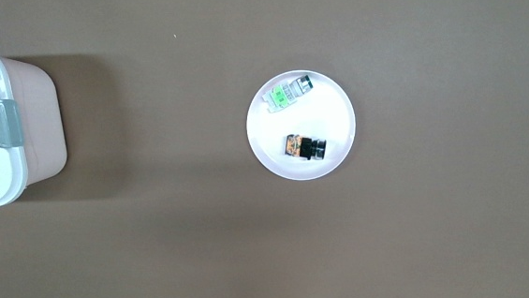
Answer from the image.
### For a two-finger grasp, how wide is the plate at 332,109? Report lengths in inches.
7.3

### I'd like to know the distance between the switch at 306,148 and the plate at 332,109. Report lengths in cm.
8.2

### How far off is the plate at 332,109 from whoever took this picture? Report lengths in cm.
62.2

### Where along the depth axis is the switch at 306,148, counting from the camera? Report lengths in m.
0.615

